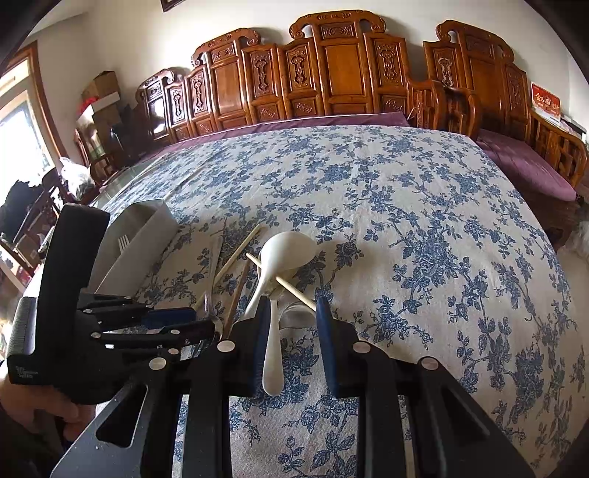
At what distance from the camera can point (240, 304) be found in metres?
0.21

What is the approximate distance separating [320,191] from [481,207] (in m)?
0.25

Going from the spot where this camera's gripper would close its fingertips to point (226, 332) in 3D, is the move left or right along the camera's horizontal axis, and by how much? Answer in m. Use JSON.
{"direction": "left", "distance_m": 0.062}

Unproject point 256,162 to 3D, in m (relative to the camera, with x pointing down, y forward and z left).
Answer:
(-0.179, 0.447, 0.077)

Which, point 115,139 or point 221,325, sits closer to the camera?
point 221,325

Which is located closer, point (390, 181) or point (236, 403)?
point (236, 403)

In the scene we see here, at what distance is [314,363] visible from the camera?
0.16m

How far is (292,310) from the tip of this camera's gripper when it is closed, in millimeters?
69

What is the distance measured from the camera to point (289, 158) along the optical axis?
0.43 metres

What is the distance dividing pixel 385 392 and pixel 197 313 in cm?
20.3

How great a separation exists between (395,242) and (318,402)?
0.581 feet

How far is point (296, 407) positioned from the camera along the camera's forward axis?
0.14m

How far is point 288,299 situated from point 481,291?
0.19m

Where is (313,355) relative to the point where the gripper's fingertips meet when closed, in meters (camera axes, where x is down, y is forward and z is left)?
(0.048, 0.035, -0.015)

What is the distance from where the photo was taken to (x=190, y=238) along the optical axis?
12.02 inches

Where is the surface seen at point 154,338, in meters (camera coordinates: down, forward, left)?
(0.060, 0.121, 0.092)

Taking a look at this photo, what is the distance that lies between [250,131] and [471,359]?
1215 millimetres

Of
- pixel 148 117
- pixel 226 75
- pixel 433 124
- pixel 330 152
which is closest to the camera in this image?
pixel 330 152

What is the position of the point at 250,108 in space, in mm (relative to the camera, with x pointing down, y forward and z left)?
(-832, 1146, 257)

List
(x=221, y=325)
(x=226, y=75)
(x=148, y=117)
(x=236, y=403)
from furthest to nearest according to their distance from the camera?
(x=148, y=117) → (x=226, y=75) → (x=221, y=325) → (x=236, y=403)

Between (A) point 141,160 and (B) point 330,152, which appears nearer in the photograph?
(B) point 330,152

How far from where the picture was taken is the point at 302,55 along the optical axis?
2.920ft

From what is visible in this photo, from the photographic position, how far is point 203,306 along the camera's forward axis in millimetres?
217

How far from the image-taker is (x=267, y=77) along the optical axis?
3.323 ft

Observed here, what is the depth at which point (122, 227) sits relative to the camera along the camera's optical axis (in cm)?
31.7

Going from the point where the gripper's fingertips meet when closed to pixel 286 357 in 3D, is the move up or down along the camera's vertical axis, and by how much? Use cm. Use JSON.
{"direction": "down", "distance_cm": 5.2}

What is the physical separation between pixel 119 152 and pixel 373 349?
80.62 inches
